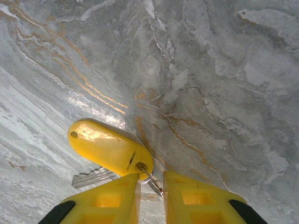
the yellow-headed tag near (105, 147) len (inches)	1.9
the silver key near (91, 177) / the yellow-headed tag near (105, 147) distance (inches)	1.1
